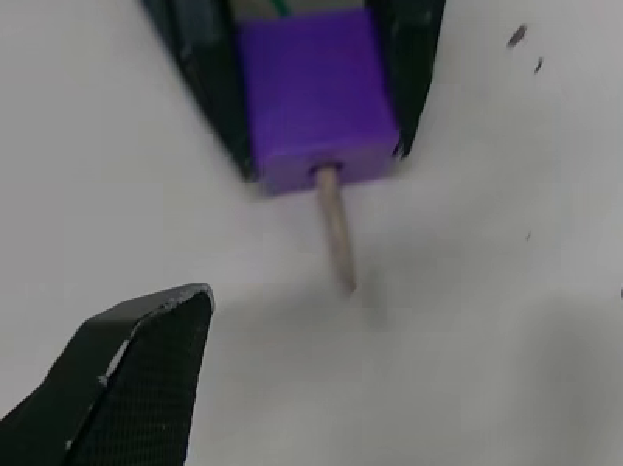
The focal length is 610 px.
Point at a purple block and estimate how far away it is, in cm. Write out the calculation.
Position in the image: (319, 103)
Edges: (308, 16), (329, 163)
Size in pixels = √((329 − 308)² + (163 − 16)²) = 148 px
True size ≈ 2.9 cm
Distance from the camera = focal length × true size / size in pixels = 610 × 2.9 / 148 = 12.0 cm
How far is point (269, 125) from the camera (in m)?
0.118
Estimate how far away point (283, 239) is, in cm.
13.8
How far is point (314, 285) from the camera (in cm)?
13.7
